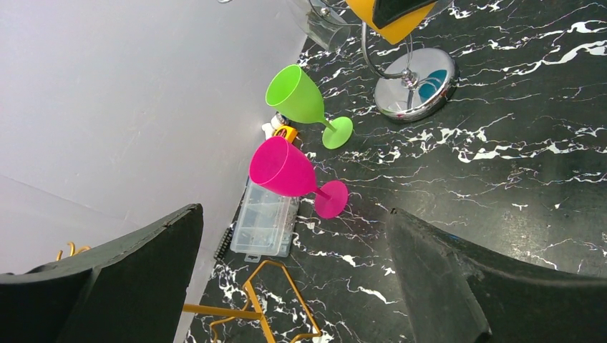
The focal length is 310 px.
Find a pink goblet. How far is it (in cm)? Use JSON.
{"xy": [279, 178], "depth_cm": 44.5}
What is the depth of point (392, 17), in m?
0.278
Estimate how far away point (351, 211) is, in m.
0.535
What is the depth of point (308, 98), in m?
0.527
